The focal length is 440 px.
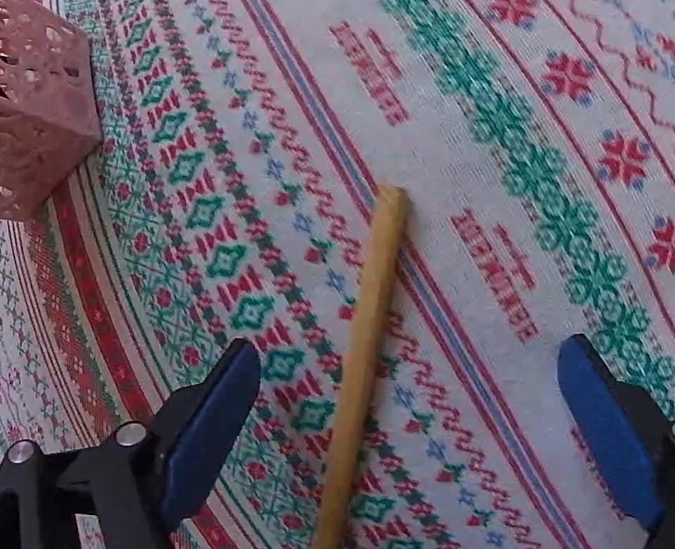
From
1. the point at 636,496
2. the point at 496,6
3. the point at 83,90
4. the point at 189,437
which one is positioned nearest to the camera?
the point at 636,496

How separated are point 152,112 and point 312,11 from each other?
0.228 feet

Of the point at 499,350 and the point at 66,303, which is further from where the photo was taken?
the point at 66,303

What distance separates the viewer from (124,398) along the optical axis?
0.154 m

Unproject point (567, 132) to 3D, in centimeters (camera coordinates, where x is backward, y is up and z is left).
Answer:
(-10.2, 3.8, -6.2)

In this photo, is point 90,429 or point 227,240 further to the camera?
point 90,429

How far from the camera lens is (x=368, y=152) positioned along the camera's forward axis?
4.74 inches

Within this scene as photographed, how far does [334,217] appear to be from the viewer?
0.124 m

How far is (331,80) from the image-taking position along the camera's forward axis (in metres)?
0.123

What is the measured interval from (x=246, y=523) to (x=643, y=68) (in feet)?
0.659

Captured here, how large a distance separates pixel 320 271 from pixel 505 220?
5.4 cm

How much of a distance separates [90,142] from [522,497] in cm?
19.9

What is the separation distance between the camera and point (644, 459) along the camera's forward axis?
0.060 m

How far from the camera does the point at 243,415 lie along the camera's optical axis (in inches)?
4.27

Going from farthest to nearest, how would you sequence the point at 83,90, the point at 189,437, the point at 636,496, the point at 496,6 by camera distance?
the point at 83,90, the point at 496,6, the point at 189,437, the point at 636,496

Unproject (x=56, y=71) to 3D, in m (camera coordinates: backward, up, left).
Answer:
(-0.136, 0.076, 0.119)

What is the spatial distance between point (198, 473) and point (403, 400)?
61 mm

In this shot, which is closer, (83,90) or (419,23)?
(419,23)

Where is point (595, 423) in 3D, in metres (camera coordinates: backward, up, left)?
(-0.081, -0.035, -0.056)

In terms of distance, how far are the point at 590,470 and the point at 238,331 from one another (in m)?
0.115

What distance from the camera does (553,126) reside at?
0.104 m

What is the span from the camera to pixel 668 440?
60 millimetres

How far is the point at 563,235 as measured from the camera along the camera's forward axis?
0.105 m
